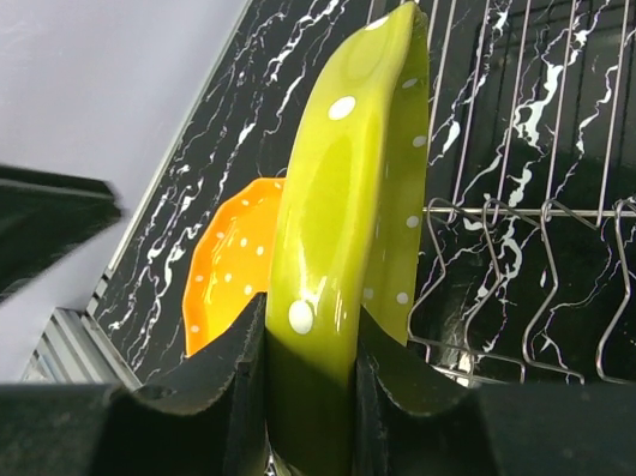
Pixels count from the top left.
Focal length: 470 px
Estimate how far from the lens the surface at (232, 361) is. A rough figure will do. 9 cm
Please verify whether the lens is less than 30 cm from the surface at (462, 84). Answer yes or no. No
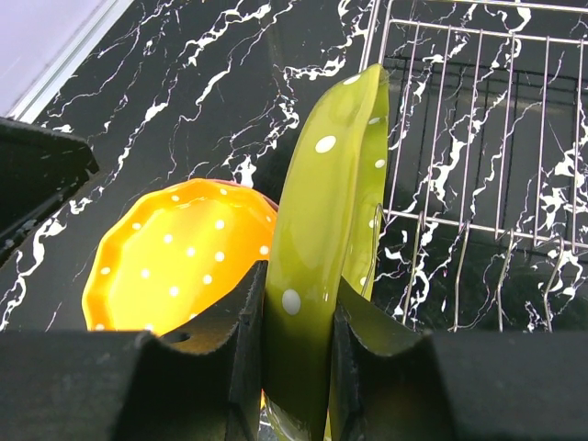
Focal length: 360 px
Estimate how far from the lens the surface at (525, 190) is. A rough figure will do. 33 cm
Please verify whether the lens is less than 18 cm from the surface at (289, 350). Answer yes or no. Yes
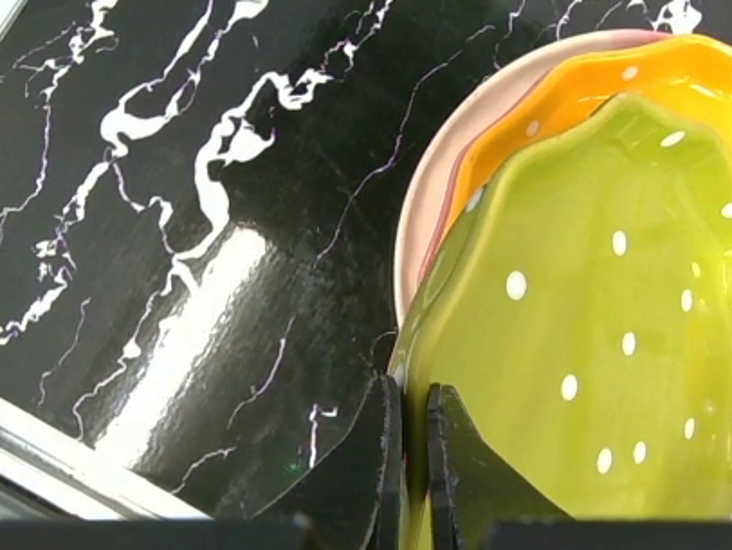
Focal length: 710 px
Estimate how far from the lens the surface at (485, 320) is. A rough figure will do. 16 cm
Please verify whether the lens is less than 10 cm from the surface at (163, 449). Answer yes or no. No
